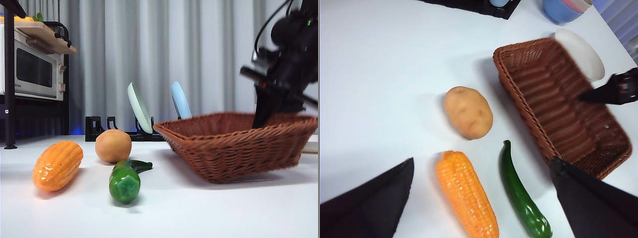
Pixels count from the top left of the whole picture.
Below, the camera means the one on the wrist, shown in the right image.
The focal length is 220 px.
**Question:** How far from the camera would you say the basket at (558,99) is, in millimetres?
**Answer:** Estimated at 509 millimetres.

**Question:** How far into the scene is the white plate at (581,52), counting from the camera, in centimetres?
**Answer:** I'd estimate 74.9 centimetres.

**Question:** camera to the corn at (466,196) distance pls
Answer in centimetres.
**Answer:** Maybe 28.1 centimetres.

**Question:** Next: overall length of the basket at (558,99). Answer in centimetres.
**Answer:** close to 29.0 centimetres

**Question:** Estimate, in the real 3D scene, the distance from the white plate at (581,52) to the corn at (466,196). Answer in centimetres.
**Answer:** Around 66.2 centimetres, point to point.

